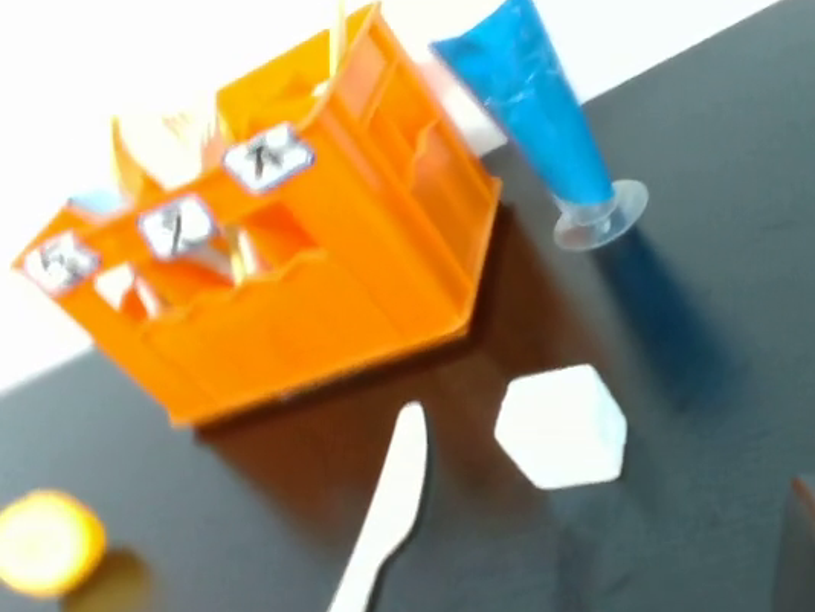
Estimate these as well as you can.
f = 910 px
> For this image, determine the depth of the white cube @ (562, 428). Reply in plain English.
The distance from the camera to the white cube @ (562, 428) is 31.9 cm.
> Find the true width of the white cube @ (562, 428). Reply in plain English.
The breadth of the white cube @ (562, 428) is about 5.0 cm.
